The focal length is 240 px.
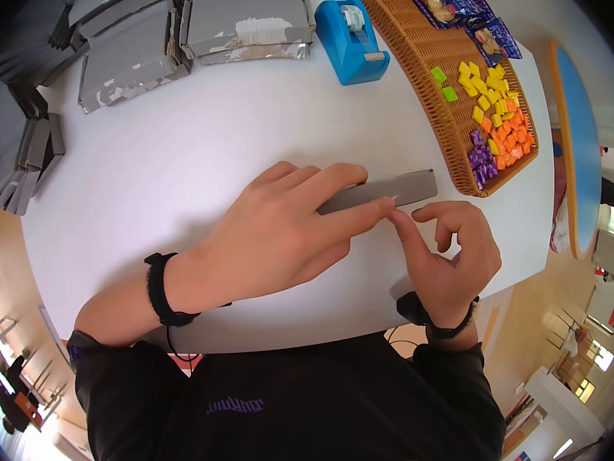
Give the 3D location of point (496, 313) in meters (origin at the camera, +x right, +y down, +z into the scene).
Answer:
(1.681, 0.701, 1.486)

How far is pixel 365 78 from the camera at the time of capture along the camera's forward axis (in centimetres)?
23.0

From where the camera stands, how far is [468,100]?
25.5 centimetres

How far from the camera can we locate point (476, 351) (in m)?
0.288

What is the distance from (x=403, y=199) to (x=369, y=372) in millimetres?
239

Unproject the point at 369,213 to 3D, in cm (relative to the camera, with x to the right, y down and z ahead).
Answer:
(4.2, -1.2, 15.7)

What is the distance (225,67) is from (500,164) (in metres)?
0.412

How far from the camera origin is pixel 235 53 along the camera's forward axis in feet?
0.638

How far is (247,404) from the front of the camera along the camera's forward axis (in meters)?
0.195

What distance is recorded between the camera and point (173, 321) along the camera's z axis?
186 millimetres

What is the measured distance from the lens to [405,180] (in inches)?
7.35

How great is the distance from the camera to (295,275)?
173mm

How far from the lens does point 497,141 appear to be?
265 mm

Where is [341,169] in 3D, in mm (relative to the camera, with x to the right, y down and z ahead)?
(24, -43, 163)

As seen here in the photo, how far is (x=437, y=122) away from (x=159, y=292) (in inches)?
14.47

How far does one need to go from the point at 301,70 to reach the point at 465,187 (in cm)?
25.9
